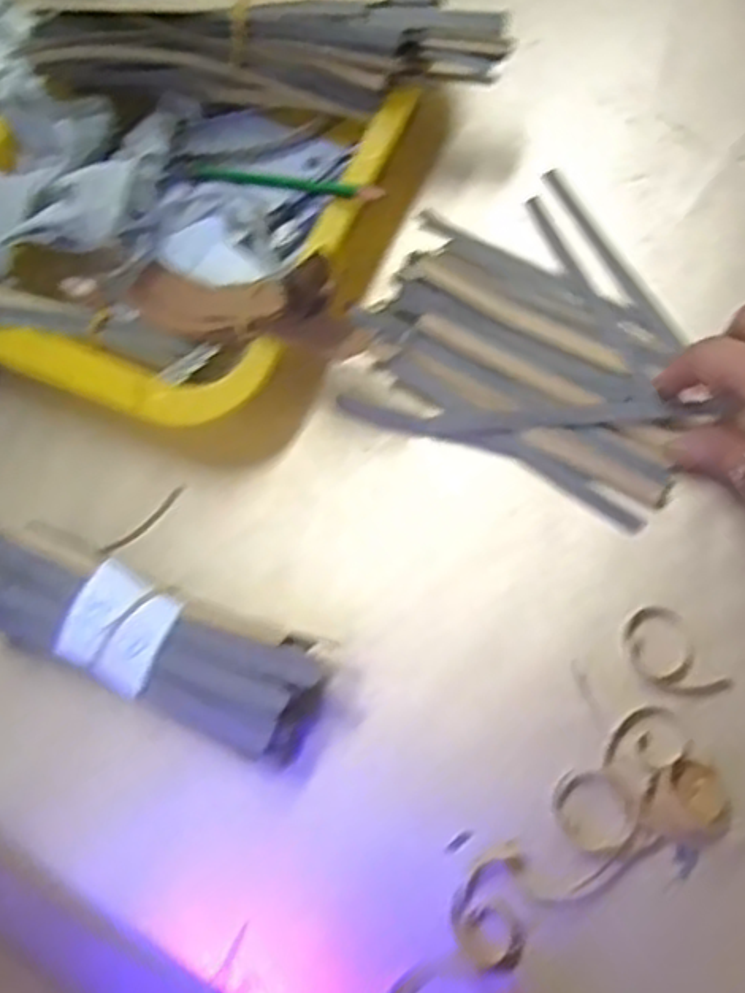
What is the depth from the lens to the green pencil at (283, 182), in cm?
47.9
